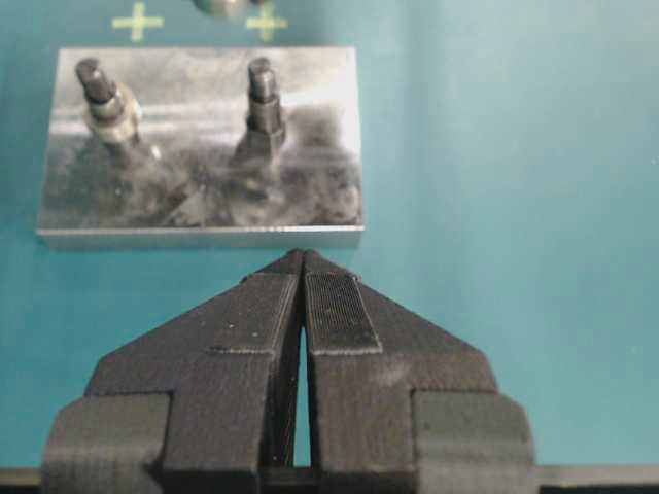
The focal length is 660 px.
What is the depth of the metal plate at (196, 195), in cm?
30.6
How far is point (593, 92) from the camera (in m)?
0.346
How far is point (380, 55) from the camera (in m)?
0.350
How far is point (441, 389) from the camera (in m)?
0.081
